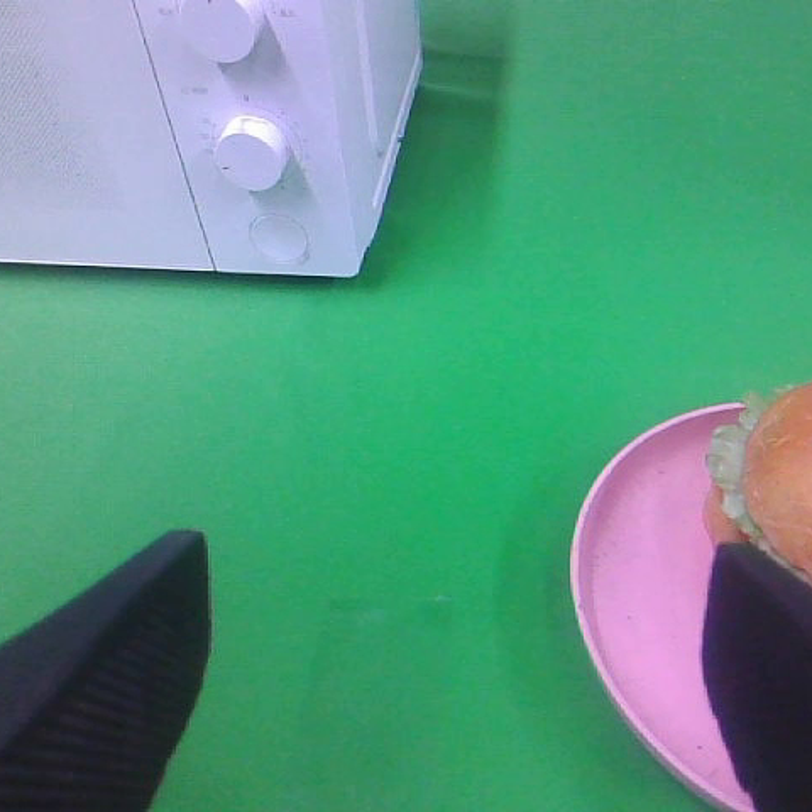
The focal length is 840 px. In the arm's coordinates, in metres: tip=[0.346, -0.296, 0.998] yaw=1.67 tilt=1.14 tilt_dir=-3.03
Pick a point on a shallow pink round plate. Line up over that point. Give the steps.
Shallow pink round plate: pixel (643, 591)
Going straight down, the gripper lands: below the picture
Offset right in the picture ≈ 0.083 m
Offset up in the picture ≈ 0.134 m
Picture right, in the arm's axes = (cos(yaw), sin(yaw)) = (cos(1.67), sin(1.67)) = (-0.099, 0.995)
Picture up, in the arm's axes = (-sin(yaw), cos(yaw)) = (-0.995, -0.099)
Move = offset right × picture right + offset up × picture up = 0.083 × (-0.099, 0.995) + 0.134 × (-0.995, -0.099) = (-0.142, 0.069) m
Goal = tip + move = (0.346, -0.296) + (-0.142, 0.069) = (0.204, -0.227) m
Length of the move = √((-0.142)² + 0.069²) = 0.158 m
Already lined up (within 0.02 m)? 0.158 ≥ 0.02, so no
